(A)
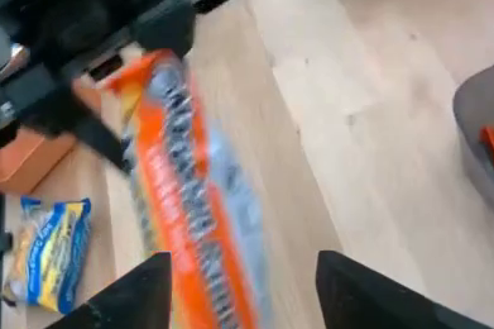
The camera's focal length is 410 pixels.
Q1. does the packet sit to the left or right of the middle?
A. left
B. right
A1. A

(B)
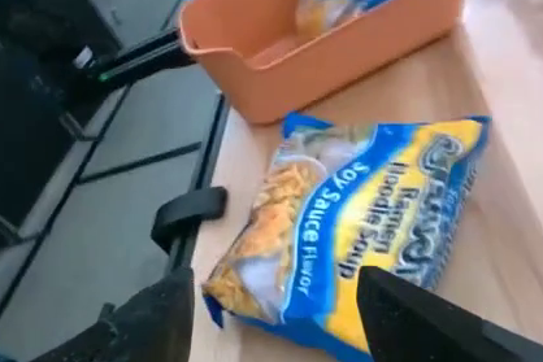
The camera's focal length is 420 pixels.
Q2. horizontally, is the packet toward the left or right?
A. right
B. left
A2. A

